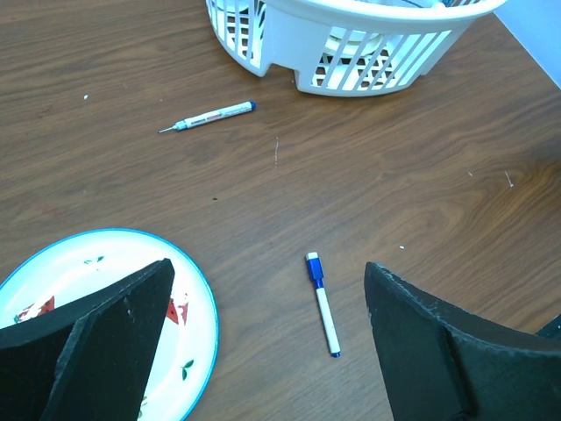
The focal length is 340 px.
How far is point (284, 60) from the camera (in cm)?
41.6
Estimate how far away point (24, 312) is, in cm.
30.9
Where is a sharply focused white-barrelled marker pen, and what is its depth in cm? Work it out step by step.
Position in the image: (312, 259)
Edge pixels: (311, 253), (335, 357)
Size in the image = sqrt((335 - 311)^2 + (357 - 253)^2) = 107 px
Physical size ≈ 11.0 cm
Depth = focal length * physical size / size in the image = 340 * 11.0 / 107 = 35.0 cm
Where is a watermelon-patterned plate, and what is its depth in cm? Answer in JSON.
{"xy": [82, 263], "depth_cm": 33.3}
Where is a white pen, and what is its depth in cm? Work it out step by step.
Position in the image: (248, 105)
Edge pixels: (158, 131), (255, 104)
Size in the image = sqrt((255 - 158)^2 + (131 - 104)^2) = 101 px
Physical size ≈ 12.6 cm
Depth = focal length * physical size / size in the image = 340 * 12.6 / 101 = 42.4 cm
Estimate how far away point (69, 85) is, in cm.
41.7
